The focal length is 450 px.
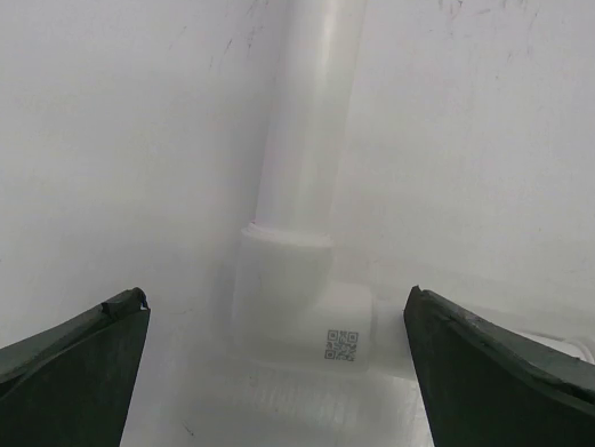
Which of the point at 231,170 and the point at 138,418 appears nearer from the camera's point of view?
the point at 138,418

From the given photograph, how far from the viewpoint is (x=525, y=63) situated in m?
0.23

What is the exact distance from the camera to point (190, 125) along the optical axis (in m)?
0.21

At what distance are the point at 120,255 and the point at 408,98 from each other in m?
0.15

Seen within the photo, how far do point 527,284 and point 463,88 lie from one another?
0.10 meters

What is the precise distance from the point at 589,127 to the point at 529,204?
52 mm

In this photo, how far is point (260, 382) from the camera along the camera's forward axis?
6.81 inches

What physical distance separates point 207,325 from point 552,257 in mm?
149

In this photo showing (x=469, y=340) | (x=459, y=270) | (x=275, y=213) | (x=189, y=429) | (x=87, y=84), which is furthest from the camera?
(x=87, y=84)

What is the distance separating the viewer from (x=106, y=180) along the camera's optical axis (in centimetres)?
20.0

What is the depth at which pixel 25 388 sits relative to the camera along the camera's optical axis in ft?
0.25

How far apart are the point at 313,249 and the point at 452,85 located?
0.13 metres

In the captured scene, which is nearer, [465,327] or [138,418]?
[465,327]

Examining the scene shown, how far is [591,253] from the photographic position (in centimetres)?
19.5

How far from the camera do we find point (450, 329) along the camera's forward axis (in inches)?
4.39

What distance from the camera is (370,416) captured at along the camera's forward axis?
0.17m

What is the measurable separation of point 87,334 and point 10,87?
0.17 meters

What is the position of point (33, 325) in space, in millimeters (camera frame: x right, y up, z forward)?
(-109, -42, 177)

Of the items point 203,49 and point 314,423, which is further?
point 203,49

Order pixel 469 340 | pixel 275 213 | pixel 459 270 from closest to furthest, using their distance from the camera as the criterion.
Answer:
pixel 469 340
pixel 275 213
pixel 459 270

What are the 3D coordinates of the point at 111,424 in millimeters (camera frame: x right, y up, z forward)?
(-49, -53, 113)

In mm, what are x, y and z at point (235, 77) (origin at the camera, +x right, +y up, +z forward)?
(-30, 70, 219)

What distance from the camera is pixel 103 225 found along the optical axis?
7.58 inches
